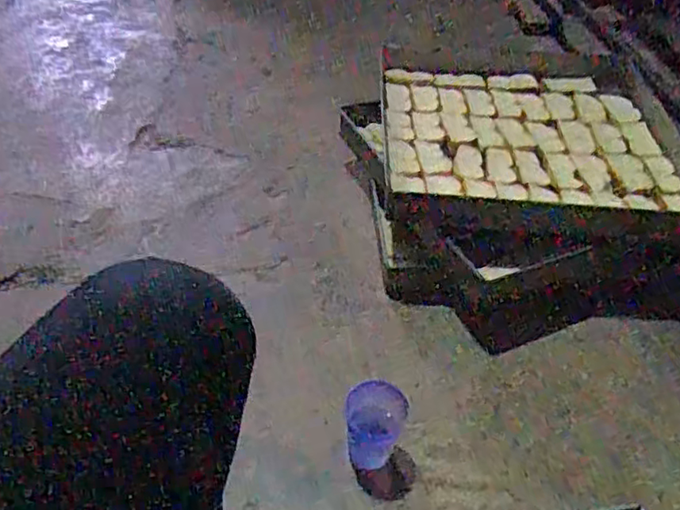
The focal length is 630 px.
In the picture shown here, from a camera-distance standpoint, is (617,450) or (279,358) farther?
(279,358)

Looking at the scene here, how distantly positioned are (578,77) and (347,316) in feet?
2.20

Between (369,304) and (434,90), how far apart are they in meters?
0.47

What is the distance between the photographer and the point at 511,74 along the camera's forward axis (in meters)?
1.26

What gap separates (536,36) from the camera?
3.885 feet

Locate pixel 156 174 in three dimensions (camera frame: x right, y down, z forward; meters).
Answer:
(-0.342, -0.151, 1.170)

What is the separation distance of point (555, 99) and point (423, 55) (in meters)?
0.26

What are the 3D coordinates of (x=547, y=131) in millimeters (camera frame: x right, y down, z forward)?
(360, -214, 1085)

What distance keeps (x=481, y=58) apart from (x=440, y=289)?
0.52 m

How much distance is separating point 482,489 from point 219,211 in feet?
2.16

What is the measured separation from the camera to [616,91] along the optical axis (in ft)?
3.94

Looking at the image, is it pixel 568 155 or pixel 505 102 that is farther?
pixel 505 102

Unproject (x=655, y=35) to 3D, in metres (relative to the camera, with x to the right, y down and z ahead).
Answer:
(0.561, -0.390, 1.113)

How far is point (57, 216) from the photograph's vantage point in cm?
111.6

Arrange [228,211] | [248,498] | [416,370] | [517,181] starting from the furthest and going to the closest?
[228,211] → [517,181] → [416,370] → [248,498]

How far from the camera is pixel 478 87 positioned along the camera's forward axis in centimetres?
122.4

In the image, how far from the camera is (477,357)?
0.93 metres

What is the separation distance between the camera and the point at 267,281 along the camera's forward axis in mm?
1048

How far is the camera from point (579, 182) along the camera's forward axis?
98.9cm

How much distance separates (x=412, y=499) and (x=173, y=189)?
70.6cm

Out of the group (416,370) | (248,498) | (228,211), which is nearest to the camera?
(248,498)

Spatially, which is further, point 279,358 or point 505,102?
point 505,102

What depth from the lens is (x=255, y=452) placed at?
2.597 feet
